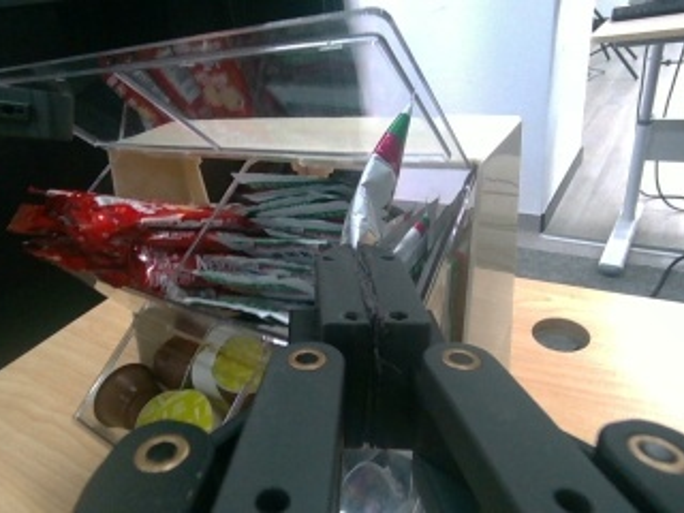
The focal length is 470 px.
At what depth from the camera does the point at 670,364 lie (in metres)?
0.41

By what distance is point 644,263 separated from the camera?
1629mm

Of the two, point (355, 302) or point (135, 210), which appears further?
point (135, 210)

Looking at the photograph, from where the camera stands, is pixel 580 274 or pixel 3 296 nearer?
pixel 3 296

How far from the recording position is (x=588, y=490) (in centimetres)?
4.9

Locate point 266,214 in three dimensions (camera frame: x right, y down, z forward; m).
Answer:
(-0.042, -0.023, 0.255)

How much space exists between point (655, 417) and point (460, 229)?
0.954 feet

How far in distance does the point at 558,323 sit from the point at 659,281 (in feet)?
4.41

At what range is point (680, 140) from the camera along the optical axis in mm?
1604

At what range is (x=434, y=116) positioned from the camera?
5.93 inches

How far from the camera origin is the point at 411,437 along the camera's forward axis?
0.08 m

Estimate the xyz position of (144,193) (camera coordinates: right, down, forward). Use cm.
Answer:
(-15.3, -4.9, 35.1)

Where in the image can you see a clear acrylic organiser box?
(492,225)

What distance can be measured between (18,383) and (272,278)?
457 mm

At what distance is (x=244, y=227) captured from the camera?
0.27m

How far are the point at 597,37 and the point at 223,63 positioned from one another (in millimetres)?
1478

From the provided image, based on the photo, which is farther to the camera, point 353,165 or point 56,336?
point 56,336

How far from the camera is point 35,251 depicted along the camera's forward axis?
10.46 inches
